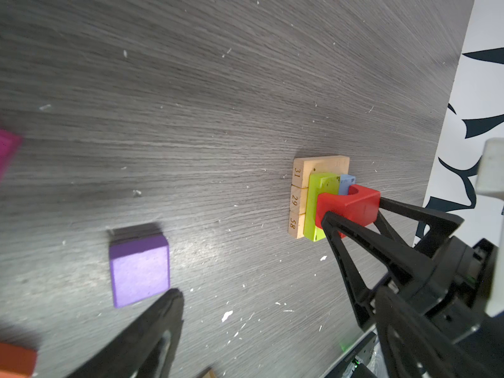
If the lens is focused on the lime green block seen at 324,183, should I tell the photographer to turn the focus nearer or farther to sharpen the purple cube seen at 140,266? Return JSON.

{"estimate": "nearer"}

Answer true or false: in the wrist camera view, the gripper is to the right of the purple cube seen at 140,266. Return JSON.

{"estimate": "true"}

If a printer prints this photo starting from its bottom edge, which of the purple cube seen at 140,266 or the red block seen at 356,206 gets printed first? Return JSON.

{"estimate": "the purple cube"}

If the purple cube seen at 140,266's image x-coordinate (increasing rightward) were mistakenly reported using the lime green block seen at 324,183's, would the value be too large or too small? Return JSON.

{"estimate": "too large"}

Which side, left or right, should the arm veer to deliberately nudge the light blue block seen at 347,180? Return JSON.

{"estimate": "right"}

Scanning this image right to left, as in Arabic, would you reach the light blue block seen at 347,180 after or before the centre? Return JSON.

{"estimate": "before"}

